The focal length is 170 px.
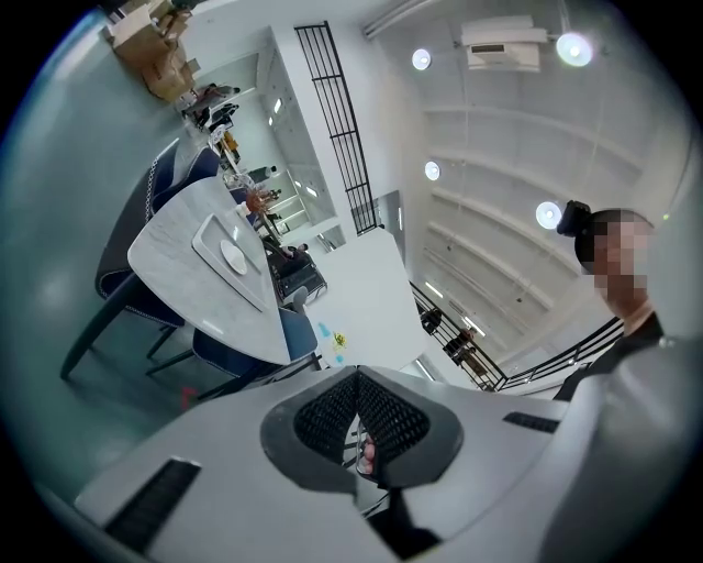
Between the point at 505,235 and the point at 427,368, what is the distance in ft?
13.60

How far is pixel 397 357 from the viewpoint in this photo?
2.74m

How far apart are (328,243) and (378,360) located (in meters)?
4.18

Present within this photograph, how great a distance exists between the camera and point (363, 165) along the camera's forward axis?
3.92m

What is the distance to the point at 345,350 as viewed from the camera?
1.75 metres

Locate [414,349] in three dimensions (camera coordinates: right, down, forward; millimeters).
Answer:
(1078, 1198, 2803)

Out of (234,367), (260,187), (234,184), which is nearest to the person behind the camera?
(234,367)

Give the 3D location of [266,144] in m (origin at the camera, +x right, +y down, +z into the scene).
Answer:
(-2.929, -4.582, 4.159)

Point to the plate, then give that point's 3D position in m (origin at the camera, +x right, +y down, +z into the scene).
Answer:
(232, 256), at (-0.476, -0.102, 0.556)

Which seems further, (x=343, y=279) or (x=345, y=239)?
(x=345, y=239)

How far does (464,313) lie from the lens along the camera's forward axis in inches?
229.96

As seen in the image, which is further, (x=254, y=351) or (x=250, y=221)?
(x=250, y=221)

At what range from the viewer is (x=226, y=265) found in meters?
0.49

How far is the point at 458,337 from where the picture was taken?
4.12 meters

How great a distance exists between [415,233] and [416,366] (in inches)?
182.82

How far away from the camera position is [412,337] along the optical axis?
2932 millimetres

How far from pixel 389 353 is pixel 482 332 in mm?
4813

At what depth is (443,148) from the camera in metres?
3.56
